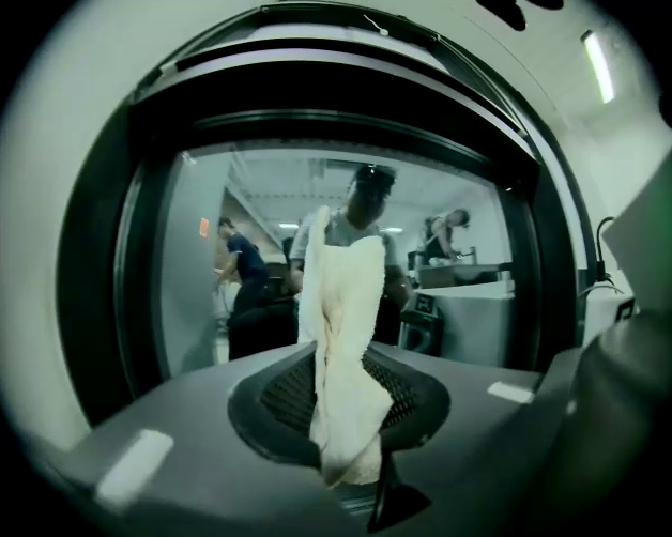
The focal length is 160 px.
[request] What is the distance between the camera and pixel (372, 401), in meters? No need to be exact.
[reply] The depth is 0.08 meters.
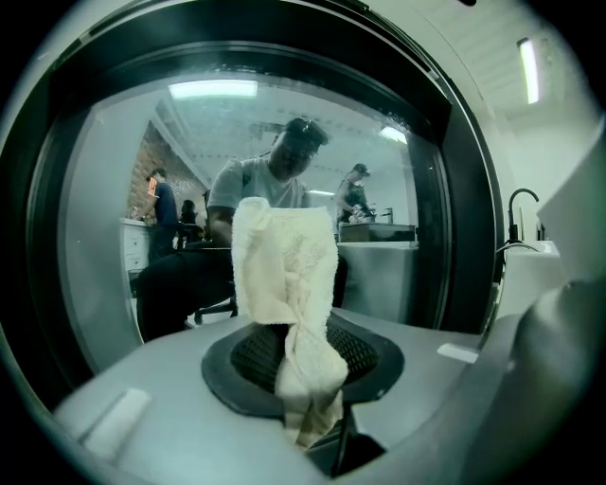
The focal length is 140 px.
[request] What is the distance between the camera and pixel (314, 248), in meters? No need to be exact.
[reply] The depth is 0.10 meters.
